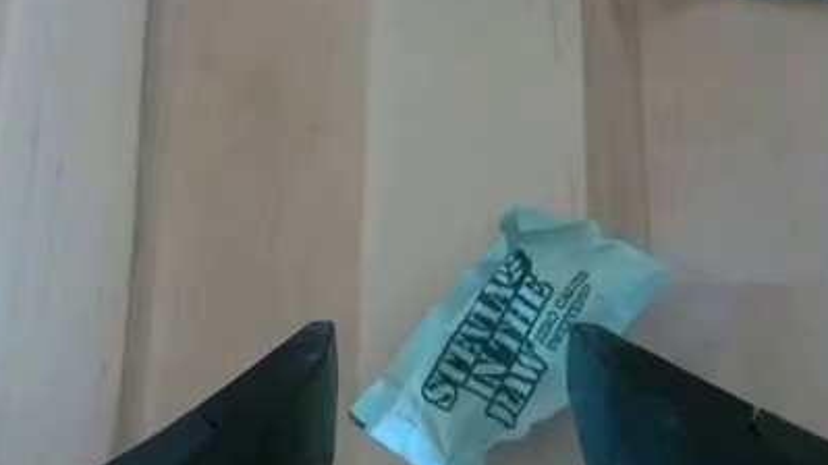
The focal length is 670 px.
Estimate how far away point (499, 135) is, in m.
0.134
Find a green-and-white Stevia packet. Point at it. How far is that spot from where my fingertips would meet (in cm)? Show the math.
Where the fingertips would meet: pixel (456, 352), depth: about 11.0 cm
Green-and-white Stevia packet: pixel (474, 385), depth: about 11.9 cm
Forward = object depth - fingertip depth = 11.9 - 11.0 = 0.9 cm
Right of the fingertips: about 0.4 cm
Down from the fingertips: about 0.7 cm
Distance = sqrt(forward^2 + right^2 + down^2) = sqrt(0.9^2 + 0.4^2 + 0.7^2) = 1.2 cm
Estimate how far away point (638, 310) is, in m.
0.119
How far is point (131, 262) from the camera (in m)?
0.141
